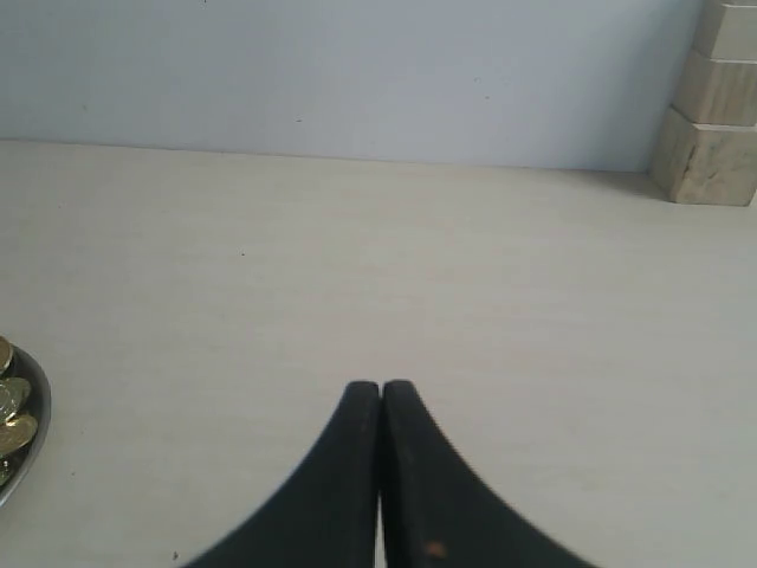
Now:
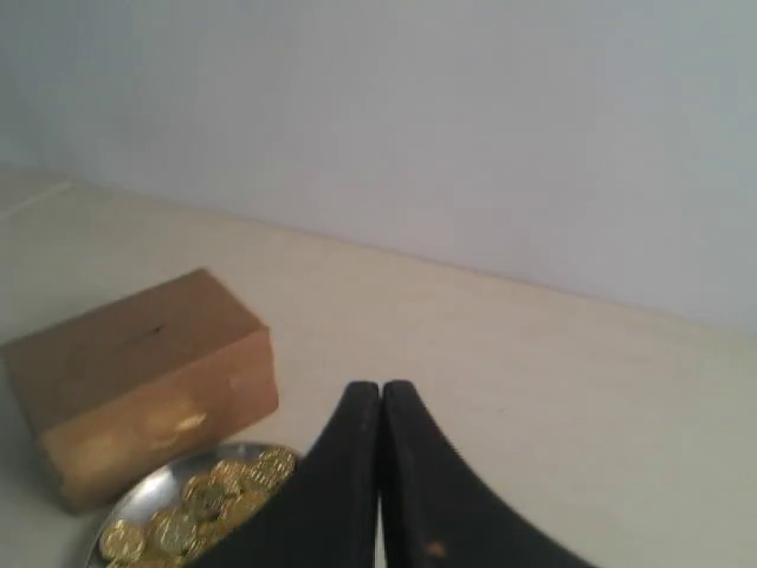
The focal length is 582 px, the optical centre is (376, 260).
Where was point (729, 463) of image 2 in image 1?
[467, 250]
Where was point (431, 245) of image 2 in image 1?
[150, 125]
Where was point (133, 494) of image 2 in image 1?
out of view
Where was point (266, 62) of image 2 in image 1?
out of view
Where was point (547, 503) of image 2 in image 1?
[297, 314]
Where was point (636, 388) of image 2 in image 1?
[379, 213]
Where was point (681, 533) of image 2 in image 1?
[432, 307]
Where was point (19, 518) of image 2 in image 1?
out of view
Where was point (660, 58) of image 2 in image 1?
out of view
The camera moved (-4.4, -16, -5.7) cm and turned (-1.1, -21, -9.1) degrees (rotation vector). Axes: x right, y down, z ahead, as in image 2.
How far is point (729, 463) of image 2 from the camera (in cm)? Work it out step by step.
In image 1: (467, 250)
Lens distortion: small
Corrected for the turn = (467, 250) rotated by (1.1, 21, 9.1) degrees = (711, 272)
Parallax in y = 272 - 463 = -191 px
Pixels from centre = 272 - 260 = 12 px
Depth = (focal length * move down - pixels from centre * move ahead) / parallax = (582 * (-16) - 12 * (-5.7)) / (-191) = (-9312 - (-68.4)) / (-191) = -9243.6 / (-191) = 48.4 cm
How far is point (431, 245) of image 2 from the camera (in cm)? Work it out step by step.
In image 1: (150, 125)
Lens distortion: small
Corrected for the turn = (150, 125) rotated by (1.1, 21, 9.1) degrees = (396, 106)
Parallax in y = 106 - 245 = -139 px
Pixels from centre = 106 - 260 = -154 px
Depth = (focal length * move down - pixels from centre * move ahead) / parallax = (582 * (-16) - (-154) * (-5.7)) / (-139) = (-9312 - 877.8) / (-139) = -10189.8 / (-139) = 73.3 cm
